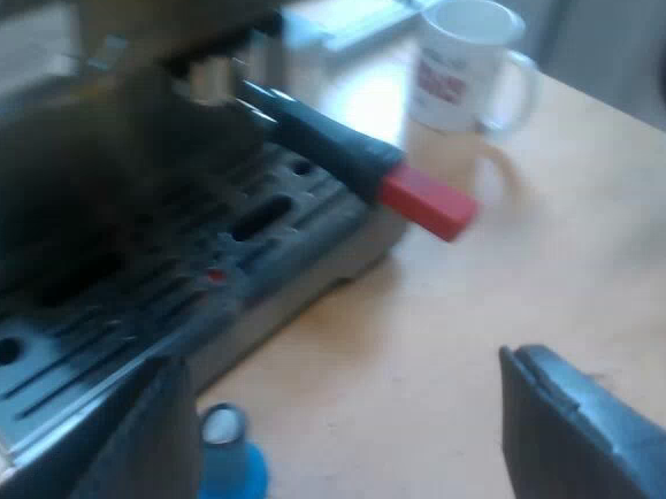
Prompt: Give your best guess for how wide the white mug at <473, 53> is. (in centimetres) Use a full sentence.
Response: The white mug at <473, 53> is roughly 10.0 cm across.

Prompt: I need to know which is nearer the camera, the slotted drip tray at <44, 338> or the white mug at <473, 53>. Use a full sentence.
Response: Of the slotted drip tray at <44, 338> and the white mug at <473, 53>, the one in front from the camera's view is the slotted drip tray.

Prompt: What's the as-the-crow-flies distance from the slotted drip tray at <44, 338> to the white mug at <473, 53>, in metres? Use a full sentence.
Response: The vector from the slotted drip tray at <44, 338> to the white mug at <473, 53> has a length of 0.392 m.

